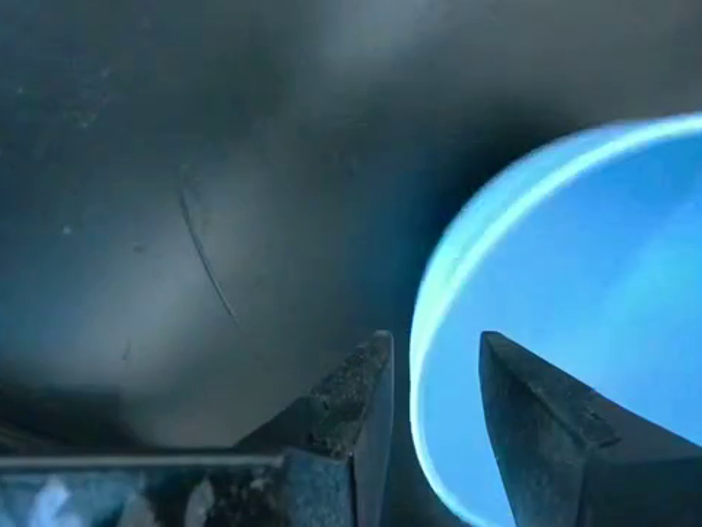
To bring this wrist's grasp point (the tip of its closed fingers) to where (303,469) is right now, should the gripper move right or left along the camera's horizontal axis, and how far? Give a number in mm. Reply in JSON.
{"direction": "left", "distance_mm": 24}

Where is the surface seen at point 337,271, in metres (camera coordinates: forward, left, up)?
(0.187, 0.005, -0.003)

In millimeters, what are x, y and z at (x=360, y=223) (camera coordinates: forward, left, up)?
(181, -4, 15)

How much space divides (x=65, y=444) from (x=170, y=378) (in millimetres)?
54

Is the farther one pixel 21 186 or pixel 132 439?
pixel 132 439

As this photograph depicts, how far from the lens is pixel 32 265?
17.3 cm

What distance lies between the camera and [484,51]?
0.16 meters

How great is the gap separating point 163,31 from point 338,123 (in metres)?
0.06

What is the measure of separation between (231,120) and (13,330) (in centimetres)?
11.1

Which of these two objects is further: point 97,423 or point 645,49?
point 97,423

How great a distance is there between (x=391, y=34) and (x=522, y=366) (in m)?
0.12

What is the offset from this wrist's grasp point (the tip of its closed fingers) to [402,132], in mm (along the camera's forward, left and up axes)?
(60, 2, 67)

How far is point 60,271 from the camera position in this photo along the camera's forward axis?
175mm

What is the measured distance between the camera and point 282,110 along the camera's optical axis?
0.16m

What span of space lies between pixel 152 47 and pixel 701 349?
8.71 inches

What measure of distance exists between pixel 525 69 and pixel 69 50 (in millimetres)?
146

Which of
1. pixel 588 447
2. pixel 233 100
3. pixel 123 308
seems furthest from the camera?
pixel 123 308

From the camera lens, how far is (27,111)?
0.15 meters

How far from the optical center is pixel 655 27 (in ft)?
0.53

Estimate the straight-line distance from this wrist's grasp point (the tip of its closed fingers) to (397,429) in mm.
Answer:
128

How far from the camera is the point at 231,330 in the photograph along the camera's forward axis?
191mm

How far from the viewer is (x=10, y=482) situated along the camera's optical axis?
3.8cm

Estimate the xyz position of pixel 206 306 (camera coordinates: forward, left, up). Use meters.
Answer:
(0.185, 0.054, -0.016)

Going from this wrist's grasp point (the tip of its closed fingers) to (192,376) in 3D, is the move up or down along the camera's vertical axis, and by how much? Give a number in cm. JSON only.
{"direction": "down", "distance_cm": 2.7}

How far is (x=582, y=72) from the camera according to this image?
165 millimetres

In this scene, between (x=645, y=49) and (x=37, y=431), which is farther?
(x=37, y=431)

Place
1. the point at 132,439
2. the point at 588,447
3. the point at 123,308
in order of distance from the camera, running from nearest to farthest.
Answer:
the point at 588,447 < the point at 123,308 < the point at 132,439
